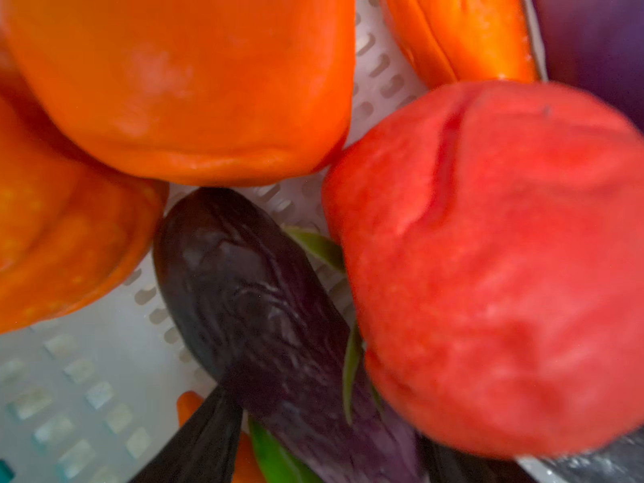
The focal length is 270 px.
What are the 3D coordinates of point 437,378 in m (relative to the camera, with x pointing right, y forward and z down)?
(0.019, 0.046, 0.021)

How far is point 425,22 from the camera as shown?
0.075 meters

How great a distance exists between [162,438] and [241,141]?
11.8 centimetres

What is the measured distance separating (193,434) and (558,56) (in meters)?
0.143

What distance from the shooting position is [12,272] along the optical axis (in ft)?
0.177

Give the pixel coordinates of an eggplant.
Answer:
(254, 301)

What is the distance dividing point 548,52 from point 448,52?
0.035 meters

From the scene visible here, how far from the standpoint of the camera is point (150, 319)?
109 millimetres

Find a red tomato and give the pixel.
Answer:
(518,272)

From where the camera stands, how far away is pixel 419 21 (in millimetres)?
75

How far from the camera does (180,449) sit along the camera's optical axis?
0.065m

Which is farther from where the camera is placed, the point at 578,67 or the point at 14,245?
the point at 578,67

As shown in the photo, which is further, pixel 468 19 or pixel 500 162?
pixel 468 19

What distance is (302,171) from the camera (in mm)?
62

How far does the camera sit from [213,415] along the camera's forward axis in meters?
0.076

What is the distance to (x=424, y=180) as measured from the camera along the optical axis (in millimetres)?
51

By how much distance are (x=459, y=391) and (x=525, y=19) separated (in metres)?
0.101

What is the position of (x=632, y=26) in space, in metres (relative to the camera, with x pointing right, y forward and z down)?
(0.082, 0.067, -0.053)

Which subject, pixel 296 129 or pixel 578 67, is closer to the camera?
pixel 296 129
